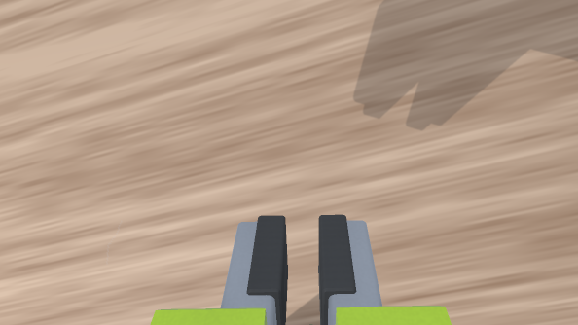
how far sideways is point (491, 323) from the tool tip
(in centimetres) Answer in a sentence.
I need to move sideways to line up with point (491, 323), and the move is 7.0 cm right.

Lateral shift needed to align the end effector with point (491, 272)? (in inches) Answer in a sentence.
Seen from the wrist camera, point (491, 272) is offset from the fingertips by 2.7 in right.

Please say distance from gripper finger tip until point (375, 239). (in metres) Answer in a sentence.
From the fingertips, the distance to point (375, 239) comes to 0.042 m.

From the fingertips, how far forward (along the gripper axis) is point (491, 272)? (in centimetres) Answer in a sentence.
The approach depth from the fingertips to point (491, 272) is about 1.4 cm.

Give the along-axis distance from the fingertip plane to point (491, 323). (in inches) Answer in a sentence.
Along the gripper's pointing direction, point (491, 323) lies ahead of the fingertips by 0.2 in.

